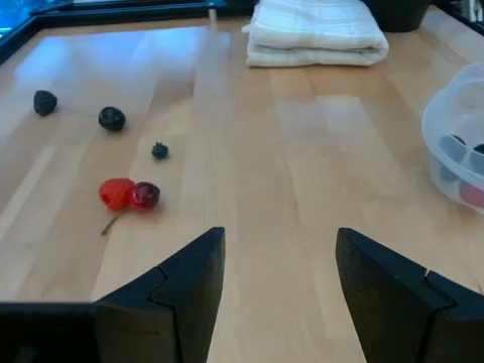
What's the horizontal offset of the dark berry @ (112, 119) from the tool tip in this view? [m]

left 0.149

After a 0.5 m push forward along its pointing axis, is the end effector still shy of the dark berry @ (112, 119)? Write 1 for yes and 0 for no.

0

